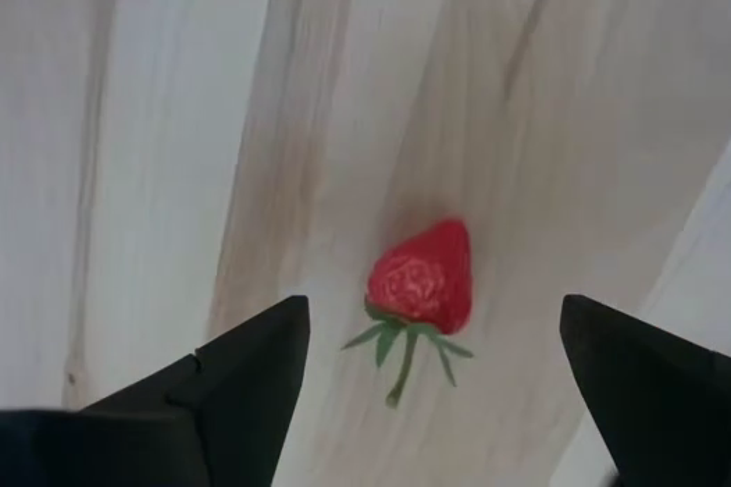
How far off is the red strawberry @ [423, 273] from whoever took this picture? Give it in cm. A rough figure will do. 12 cm.
